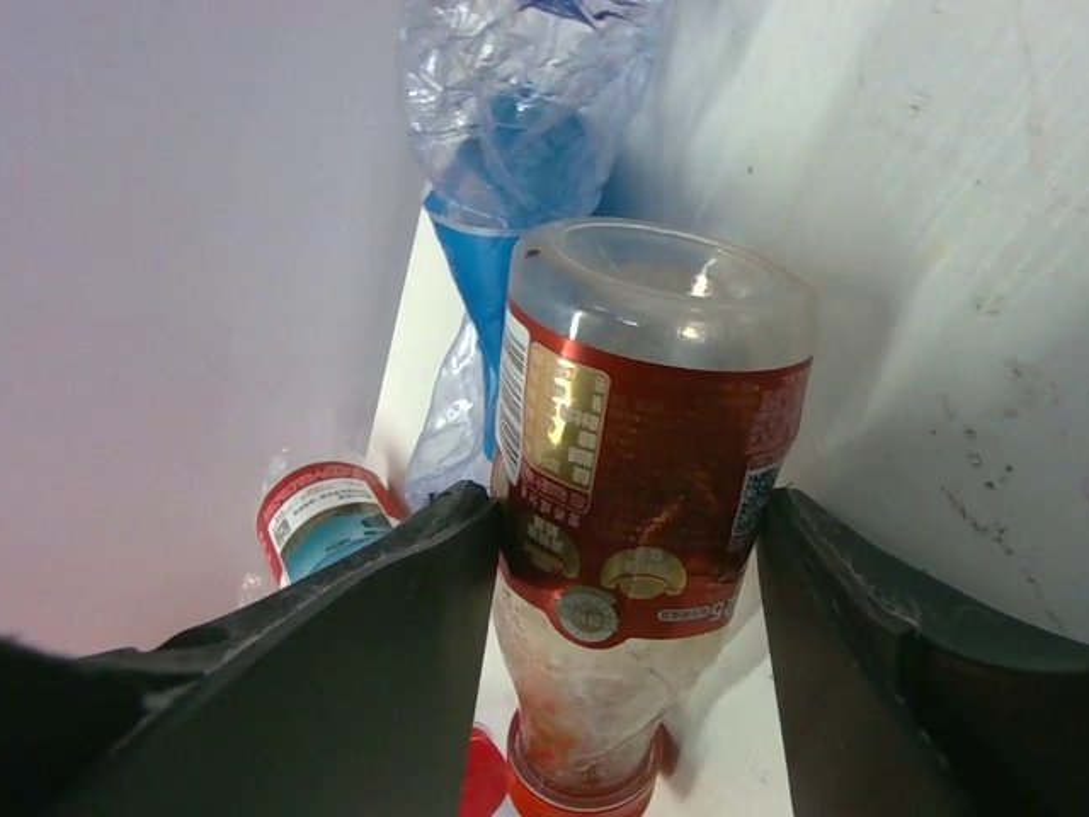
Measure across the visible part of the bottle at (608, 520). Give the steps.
Actual span ~ 4.3 cm
Edges: (506, 509), (755, 537)
Span in pixels = sqrt((755 - 506)**2 + (537 - 509)**2) = 251 px
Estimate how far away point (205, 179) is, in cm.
27.6
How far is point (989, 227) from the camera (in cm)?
11.4
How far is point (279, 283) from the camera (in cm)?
32.6
